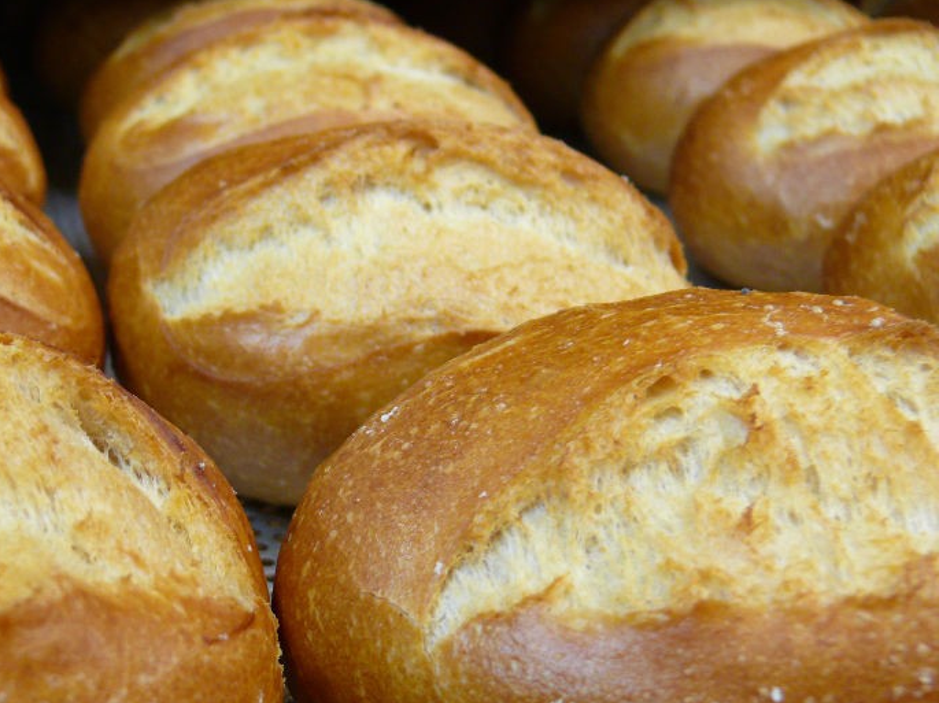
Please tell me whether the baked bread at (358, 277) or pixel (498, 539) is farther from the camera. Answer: the baked bread at (358, 277)
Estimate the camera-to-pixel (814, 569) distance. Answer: 11.5 inches
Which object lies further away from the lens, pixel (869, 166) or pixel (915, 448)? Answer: pixel (869, 166)
